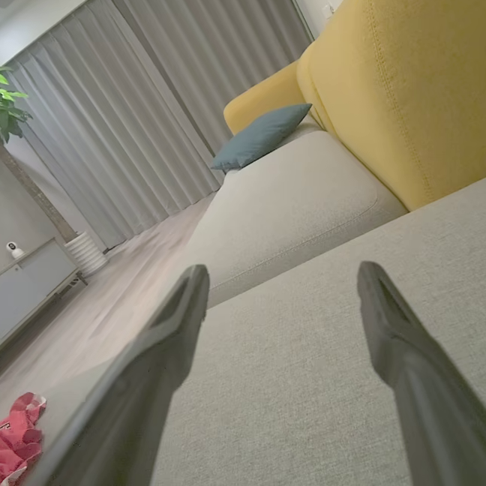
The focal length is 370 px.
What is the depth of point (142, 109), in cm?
369.6
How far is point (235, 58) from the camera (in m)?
3.525
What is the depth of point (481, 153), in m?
0.551
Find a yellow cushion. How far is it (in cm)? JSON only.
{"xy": [448, 79], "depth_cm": 51.3}
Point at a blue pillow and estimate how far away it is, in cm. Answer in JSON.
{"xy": [262, 136], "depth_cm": 175.7}
